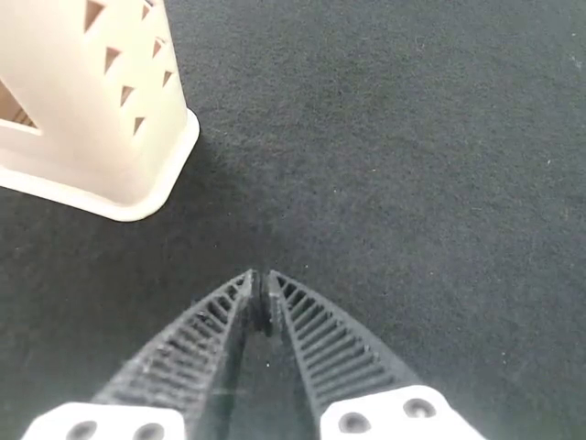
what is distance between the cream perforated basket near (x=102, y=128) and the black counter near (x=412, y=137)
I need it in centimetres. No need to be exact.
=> 14 centimetres
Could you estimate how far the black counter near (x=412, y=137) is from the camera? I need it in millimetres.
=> 212 millimetres
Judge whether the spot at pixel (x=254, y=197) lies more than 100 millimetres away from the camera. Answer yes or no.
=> yes
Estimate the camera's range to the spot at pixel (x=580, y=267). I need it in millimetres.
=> 184 millimetres
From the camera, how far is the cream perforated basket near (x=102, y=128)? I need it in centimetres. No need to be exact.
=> 14 centimetres
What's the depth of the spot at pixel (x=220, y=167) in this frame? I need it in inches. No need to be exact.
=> 8 inches
